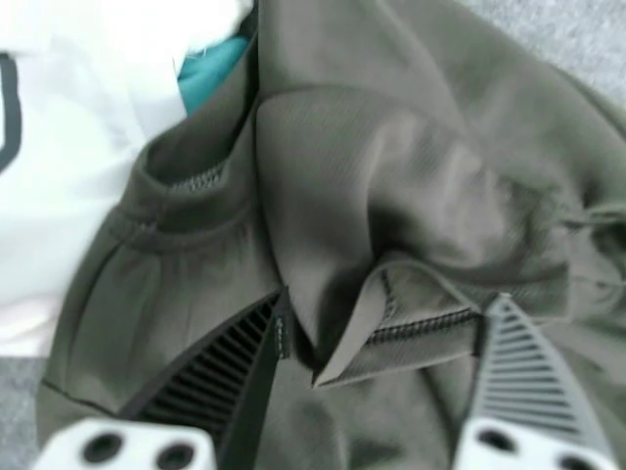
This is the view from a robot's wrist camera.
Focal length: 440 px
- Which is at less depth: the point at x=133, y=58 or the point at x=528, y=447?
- the point at x=528, y=447
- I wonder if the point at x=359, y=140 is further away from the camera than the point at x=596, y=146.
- no
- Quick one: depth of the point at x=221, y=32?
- approximately 0.16 meters
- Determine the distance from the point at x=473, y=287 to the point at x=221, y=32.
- approximately 0.13 meters
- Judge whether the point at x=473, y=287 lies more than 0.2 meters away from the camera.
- no
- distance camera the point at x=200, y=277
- approximately 0.14 meters
